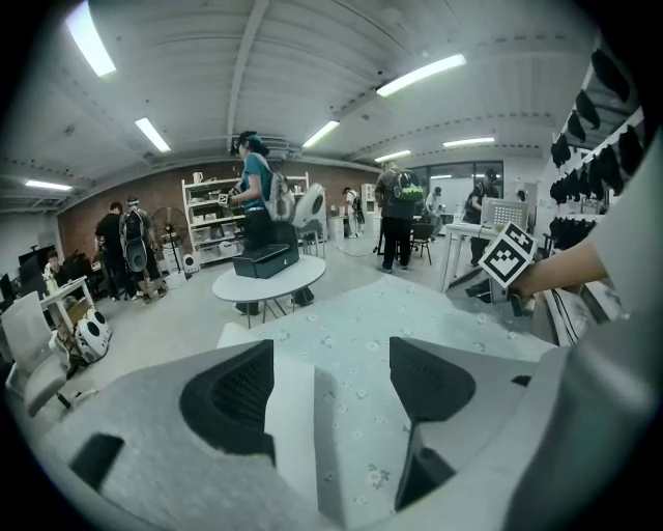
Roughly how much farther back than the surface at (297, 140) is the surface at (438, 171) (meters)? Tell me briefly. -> It's 1.01 m farther away.
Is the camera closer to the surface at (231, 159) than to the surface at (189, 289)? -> No
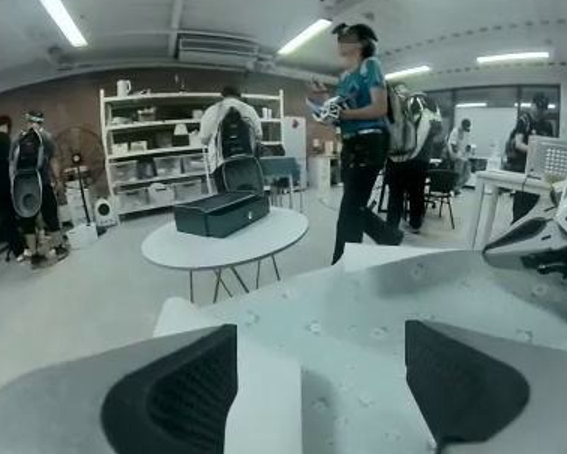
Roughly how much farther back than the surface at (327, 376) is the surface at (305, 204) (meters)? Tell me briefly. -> It's 3.43 m farther away.
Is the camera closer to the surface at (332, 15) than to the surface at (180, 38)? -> Yes
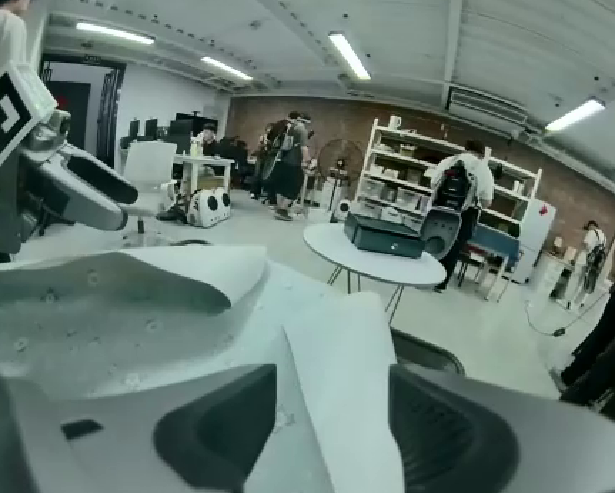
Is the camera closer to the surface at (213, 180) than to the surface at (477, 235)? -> No
